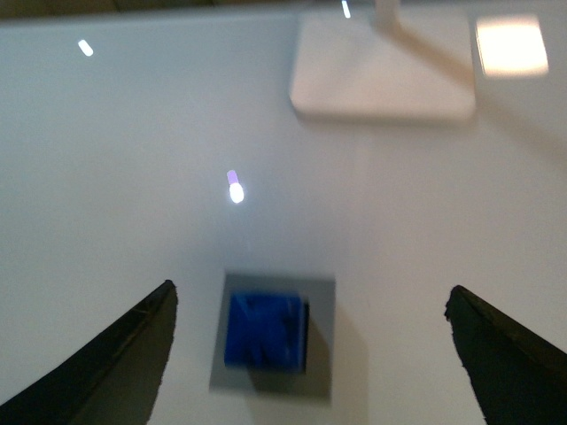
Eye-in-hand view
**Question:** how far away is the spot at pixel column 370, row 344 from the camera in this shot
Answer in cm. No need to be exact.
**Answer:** 32 centimeters or so.

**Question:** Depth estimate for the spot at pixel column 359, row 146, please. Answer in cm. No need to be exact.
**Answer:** Maybe 42 centimeters.

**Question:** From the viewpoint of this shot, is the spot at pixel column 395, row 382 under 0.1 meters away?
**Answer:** Nope.

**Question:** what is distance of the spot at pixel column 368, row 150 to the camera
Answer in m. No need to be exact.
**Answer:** Roughly 0.41 meters.

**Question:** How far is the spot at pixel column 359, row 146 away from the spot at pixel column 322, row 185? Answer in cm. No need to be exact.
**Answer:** Around 7 centimeters, point to point.

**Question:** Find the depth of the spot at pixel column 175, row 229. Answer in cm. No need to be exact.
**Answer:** That's 39 centimeters.

